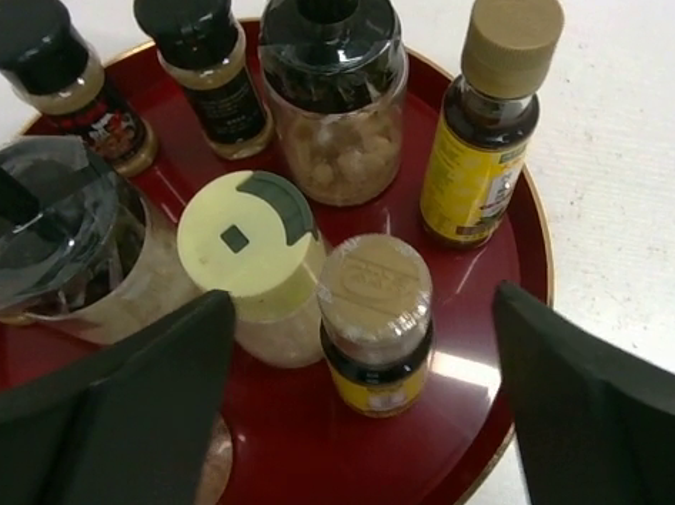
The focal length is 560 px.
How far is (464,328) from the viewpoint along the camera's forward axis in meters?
0.281

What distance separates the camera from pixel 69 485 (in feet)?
0.254

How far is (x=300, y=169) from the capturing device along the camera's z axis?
0.931ft

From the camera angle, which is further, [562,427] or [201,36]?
[201,36]

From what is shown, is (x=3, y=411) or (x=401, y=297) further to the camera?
(x=401, y=297)

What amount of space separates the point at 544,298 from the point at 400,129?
4.26 inches

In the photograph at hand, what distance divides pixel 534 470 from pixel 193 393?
0.073m

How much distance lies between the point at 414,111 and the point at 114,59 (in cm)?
17.7

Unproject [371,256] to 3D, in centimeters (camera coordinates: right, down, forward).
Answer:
(0.9, 0.1, 15.3)

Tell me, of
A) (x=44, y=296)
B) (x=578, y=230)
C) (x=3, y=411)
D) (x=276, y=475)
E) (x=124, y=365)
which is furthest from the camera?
(x=578, y=230)

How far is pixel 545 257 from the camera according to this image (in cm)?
26.5

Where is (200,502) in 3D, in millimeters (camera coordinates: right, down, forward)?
(-60, 110, 257)

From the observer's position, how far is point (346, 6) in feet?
0.664

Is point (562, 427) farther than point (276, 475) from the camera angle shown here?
No

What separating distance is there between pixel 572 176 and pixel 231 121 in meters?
0.191

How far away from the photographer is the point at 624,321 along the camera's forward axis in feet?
0.913

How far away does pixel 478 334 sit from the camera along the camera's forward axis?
27.9 cm

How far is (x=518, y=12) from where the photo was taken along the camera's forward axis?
0.527 feet

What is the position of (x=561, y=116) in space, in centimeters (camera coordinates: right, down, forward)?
(13.4, -8.2, 32.3)

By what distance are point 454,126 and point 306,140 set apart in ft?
0.246

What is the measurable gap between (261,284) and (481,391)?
13.9cm

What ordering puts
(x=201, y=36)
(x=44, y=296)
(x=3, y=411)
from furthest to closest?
(x=201, y=36)
(x=44, y=296)
(x=3, y=411)

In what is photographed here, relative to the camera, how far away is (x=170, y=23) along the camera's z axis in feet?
0.756
